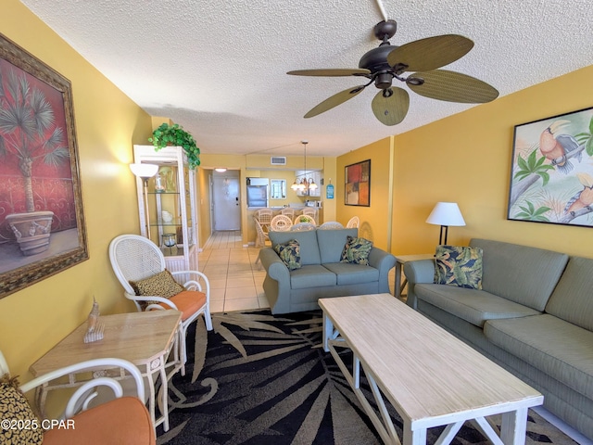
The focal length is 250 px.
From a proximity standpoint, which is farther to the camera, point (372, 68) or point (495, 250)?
point (495, 250)

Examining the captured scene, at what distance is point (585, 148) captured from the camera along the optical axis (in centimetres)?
195

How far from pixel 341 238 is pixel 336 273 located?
2.37 feet

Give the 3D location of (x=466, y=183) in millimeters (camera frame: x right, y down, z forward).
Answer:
(1997, -463, 2949)

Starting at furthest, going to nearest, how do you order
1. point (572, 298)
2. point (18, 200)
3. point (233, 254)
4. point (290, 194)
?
1. point (290, 194)
2. point (233, 254)
3. point (572, 298)
4. point (18, 200)

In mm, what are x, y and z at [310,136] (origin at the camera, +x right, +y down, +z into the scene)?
(242, -1443, 4227)

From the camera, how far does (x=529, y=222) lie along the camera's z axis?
2344 mm

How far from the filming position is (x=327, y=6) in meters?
1.30

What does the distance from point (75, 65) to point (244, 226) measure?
4.88 metres

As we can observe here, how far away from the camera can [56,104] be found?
4.78 ft

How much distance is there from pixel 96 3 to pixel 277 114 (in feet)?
6.37

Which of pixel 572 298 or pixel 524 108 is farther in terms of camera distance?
pixel 524 108

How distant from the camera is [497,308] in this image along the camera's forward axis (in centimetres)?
194

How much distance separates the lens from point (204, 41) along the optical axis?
1594mm

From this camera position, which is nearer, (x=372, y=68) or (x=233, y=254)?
(x=372, y=68)

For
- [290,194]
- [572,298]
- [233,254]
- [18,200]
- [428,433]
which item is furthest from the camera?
[290,194]

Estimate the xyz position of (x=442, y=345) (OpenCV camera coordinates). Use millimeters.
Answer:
(858, 722, 1477)

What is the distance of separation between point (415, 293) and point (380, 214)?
234 cm

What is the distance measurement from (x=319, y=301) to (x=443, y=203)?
1.81 metres

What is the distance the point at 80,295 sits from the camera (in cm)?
165

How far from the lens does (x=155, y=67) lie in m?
1.91

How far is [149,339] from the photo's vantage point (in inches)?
53.7

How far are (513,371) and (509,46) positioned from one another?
217 cm
